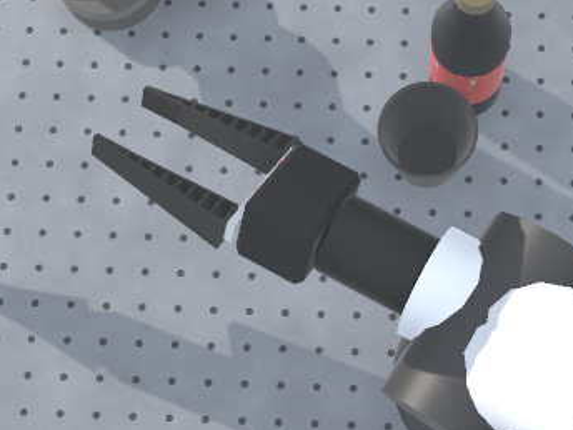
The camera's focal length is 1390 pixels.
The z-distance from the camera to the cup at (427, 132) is 45.3 inches.
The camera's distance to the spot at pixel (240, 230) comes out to 37.7 inches.
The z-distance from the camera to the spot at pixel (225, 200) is 37.5 inches.
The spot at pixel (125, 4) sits 45.8 inches from the camera.
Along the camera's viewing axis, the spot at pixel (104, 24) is 46.3 inches out.
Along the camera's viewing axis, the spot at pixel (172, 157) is 46.1 inches out.
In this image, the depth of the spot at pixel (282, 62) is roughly 46.4 inches.
